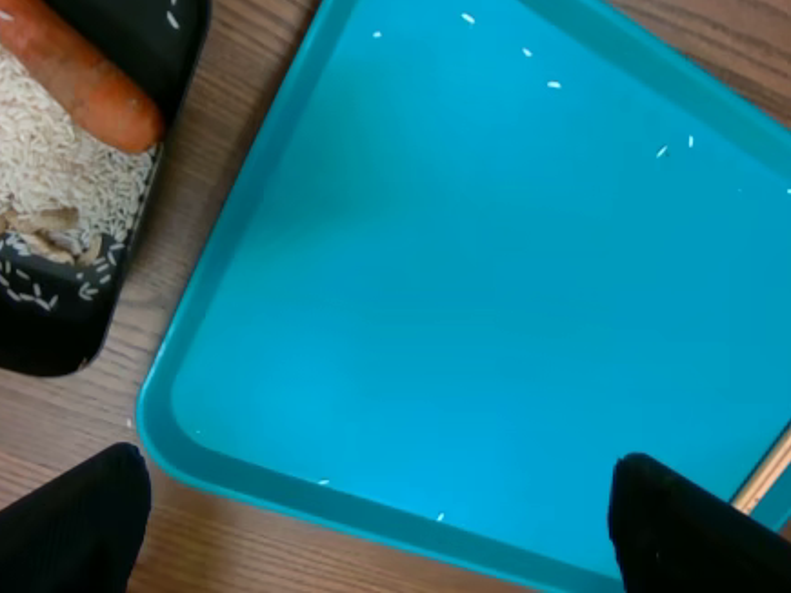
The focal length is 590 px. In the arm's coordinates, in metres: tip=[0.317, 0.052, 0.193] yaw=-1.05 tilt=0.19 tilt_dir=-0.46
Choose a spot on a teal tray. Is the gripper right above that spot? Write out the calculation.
Teal tray: at (548, 273)
Where the gripper would land: (314, 194)
Offset right in the image ≈ 0.123 m
Offset up in the image ≈ -0.045 m
Image right, in the arm's axes = (cos(yaw), sin(yaw)) = (cos(-1.05), sin(-1.05)) = (0.498, -0.867)
Image up, in the arm's axes = (-sin(yaw), cos(yaw)) = (0.867, 0.498)
Move = offset right · image right + offset up · image up = 0.123 · (0.498, -0.867) + (-0.045) · (0.867, 0.498) = (0.022, -0.129) m
Target = tip + move = (0.317, 0.052) + (0.022, -0.129) = (0.339, -0.077) m
Distance to move = √(0.022² + (-0.129)²) = 0.131 m
Lined up (within 0.02 m)? 0.131 ≥ 0.02, so no
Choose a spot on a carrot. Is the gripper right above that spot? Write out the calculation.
Carrot: at (115, 111)
Where the gripper would land: (314, 194)
Offset right in the image ≈ -0.077 m
Offset up in the image ≈ 0.042 m
Image right, in the arm's axes = (cos(yaw), sin(yaw)) = (cos(-1.05), sin(-1.05)) = (0.498, -0.867)
Image up, in the arm's axes = (-sin(yaw), cos(yaw)) = (0.867, 0.498)
Move = offset right · image right + offset up · image up = -0.077 · (0.498, -0.867) + 0.042 · (0.867, 0.498) = (-0.002, 0.088) m
Target = tip + move = (0.317, 0.052) + (-0.002, 0.088) = (0.315, 0.140) m
Distance to move = √((-0.002)² + 0.088²) = 0.088 m
Lined up (within 0.02 m)? 0.088 ≥ 0.02, so no
